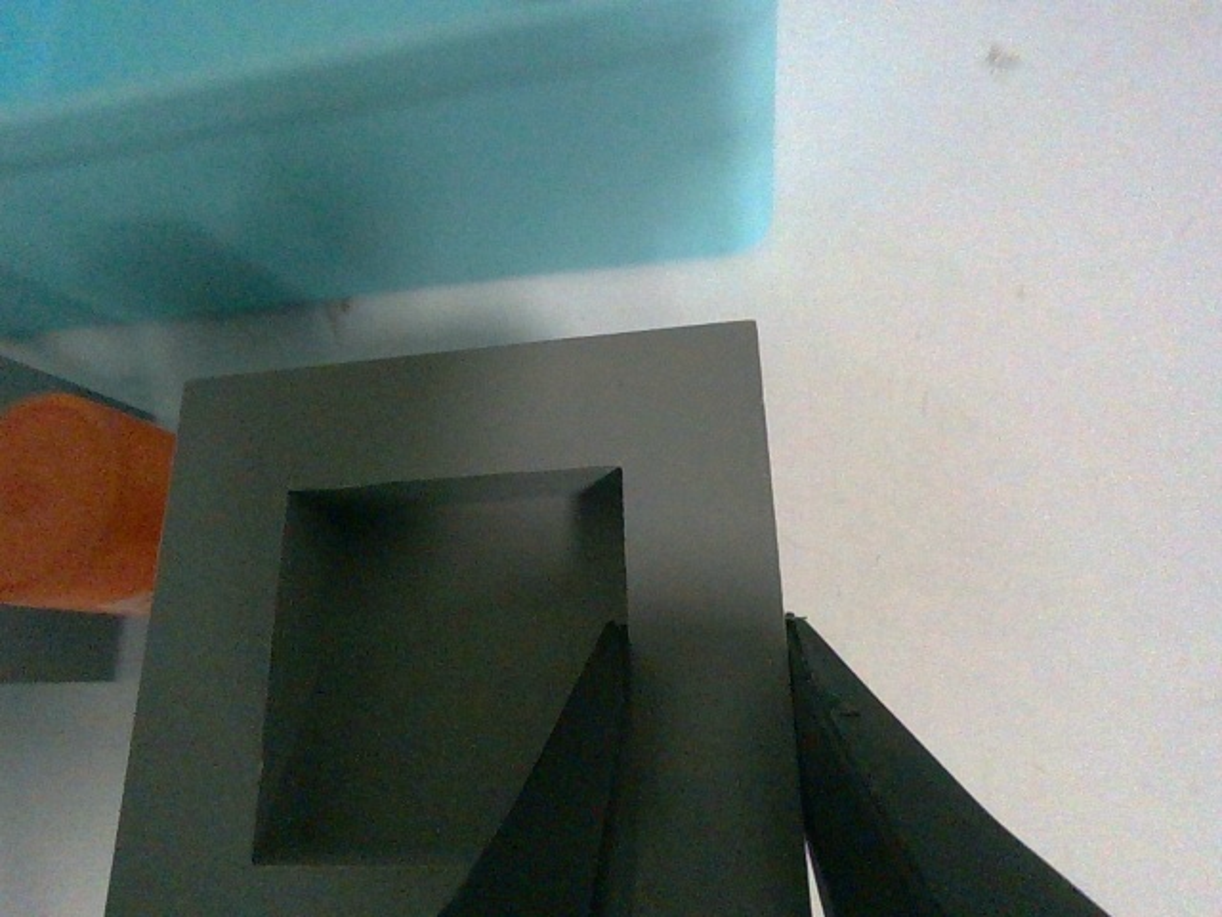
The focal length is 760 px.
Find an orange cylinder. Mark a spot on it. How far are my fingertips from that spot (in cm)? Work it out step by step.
Where the fingertips would meet: pixel (671, 638), depth ≈ 10.0 cm
Orange cylinder: pixel (83, 467), depth ≈ 16.2 cm
Forward = object depth - fingertip depth = 16.2 - 10.0 = 6.2 cm
Right of the fingertips ≈ -12.2 cm
Down from the fingertips ≈ -2.3 cm
Distance = √(forward² + right² + down²) = √(6.2² + (-12.2)² + (-2.3)²) = 13.9 cm
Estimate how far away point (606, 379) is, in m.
0.10
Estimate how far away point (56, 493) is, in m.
0.16
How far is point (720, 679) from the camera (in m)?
0.09
